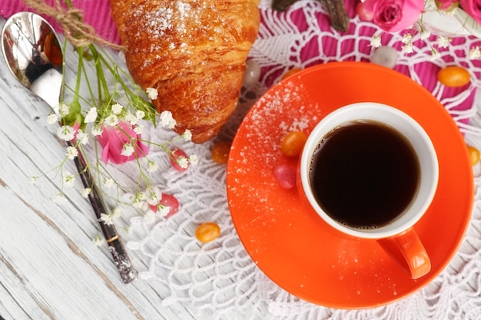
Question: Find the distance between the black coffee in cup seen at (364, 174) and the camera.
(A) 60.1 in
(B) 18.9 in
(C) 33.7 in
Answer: B

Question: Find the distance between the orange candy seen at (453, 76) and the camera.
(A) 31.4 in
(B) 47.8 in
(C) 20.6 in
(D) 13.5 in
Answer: C

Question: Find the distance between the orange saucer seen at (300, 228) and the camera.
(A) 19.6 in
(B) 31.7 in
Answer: A

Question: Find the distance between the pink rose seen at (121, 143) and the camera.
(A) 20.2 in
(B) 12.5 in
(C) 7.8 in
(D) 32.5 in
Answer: A

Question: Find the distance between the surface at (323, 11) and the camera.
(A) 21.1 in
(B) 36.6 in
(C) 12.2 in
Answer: A

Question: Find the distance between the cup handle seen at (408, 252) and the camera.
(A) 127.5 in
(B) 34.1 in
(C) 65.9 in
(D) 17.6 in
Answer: D

